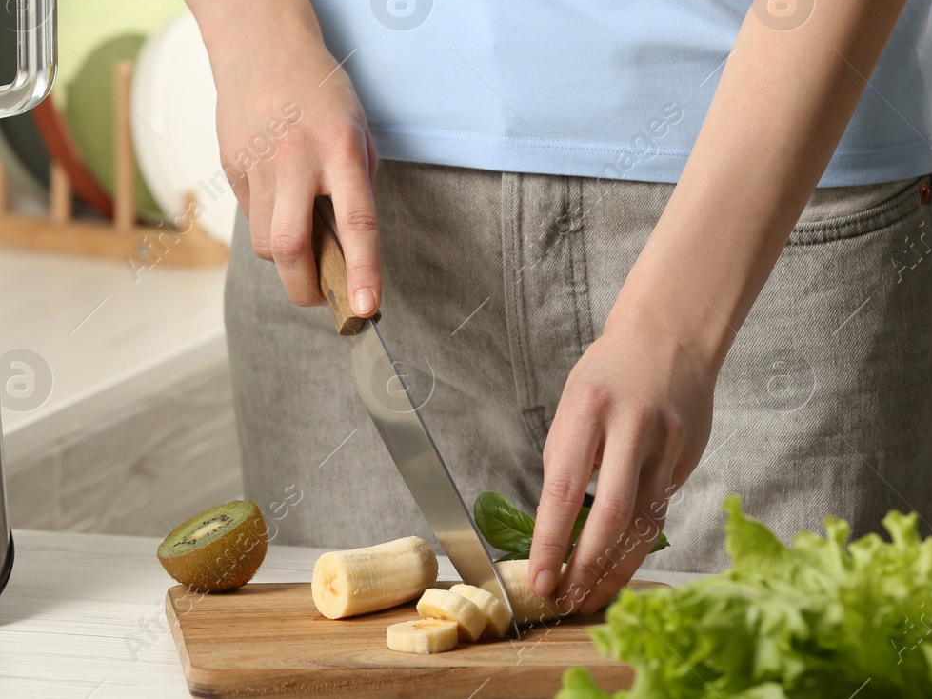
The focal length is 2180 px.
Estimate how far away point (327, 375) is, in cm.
114.4
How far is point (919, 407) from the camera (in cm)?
106.4
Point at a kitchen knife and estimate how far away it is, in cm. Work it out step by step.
Location: (402, 417)
Opposite edges: (313, 204), (517, 637)
Apparent size = √((517 − 313)² + (637 − 204)²) = 479 px
Actual size ≈ 20.8 cm
Depth = focal length × actual size / apparent size = 2180 × 20.8 / 479 = 94.7 cm
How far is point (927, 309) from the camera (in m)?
1.06
